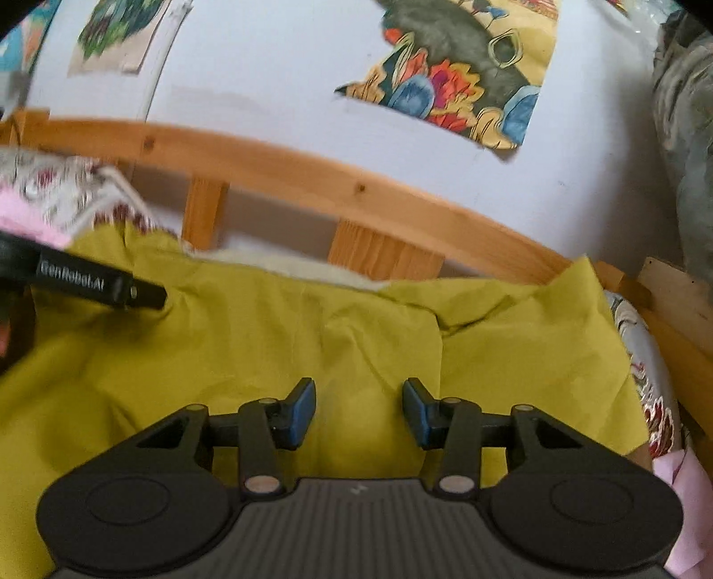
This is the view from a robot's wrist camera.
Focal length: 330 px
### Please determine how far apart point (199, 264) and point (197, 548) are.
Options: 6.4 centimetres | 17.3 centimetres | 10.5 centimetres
17.3 centimetres

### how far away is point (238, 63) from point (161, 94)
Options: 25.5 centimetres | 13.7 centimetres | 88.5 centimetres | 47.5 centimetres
13.7 centimetres

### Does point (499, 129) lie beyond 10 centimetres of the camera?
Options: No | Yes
Yes

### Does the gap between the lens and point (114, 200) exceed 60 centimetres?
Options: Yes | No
No

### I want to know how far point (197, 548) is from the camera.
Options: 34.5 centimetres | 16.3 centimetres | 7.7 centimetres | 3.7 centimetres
3.7 centimetres

